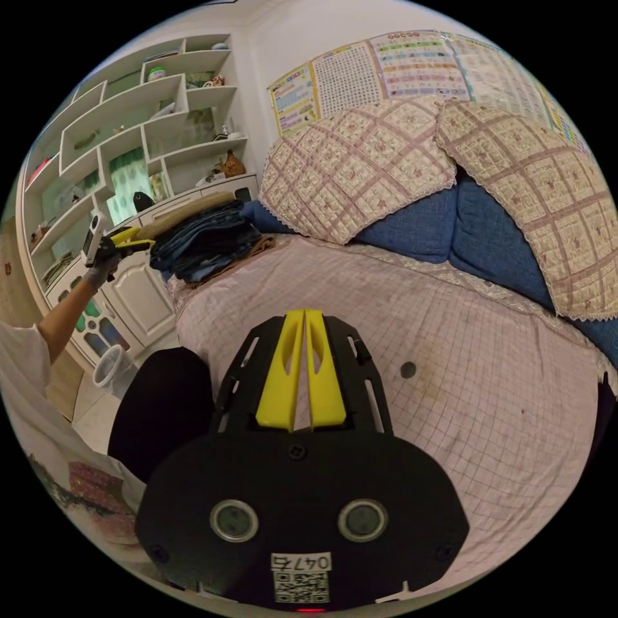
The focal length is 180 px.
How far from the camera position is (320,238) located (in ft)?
2.46

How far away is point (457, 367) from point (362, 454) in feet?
1.00

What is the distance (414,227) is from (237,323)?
59.8 cm

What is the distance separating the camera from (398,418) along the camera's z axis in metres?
0.21

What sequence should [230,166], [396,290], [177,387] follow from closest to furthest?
[177,387]
[396,290]
[230,166]

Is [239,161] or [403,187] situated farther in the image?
[239,161]

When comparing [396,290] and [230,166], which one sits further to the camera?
[230,166]

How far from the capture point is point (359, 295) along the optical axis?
0.43m

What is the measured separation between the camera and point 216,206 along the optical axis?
60.0 cm

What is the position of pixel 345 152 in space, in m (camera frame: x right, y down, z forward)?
(0.132, -0.628, 0.534)

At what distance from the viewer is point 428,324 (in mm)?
318

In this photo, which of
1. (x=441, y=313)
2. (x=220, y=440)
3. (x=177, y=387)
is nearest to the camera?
(x=220, y=440)

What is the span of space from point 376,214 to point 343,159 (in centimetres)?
27.9

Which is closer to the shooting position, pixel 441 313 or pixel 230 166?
pixel 441 313

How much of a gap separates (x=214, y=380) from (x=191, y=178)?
198.9 cm

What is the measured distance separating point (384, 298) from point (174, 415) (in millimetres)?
475

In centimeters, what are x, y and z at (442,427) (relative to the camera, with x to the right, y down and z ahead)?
(18.2, 15.7, 18.2)

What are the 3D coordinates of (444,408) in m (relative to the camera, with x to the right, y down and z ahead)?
(0.194, 0.137, 0.200)

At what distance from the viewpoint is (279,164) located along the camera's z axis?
0.80 metres

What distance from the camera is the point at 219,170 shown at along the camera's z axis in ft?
4.17

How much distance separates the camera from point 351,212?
591mm

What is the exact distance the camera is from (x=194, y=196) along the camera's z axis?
105.2 cm

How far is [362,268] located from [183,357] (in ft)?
1.71
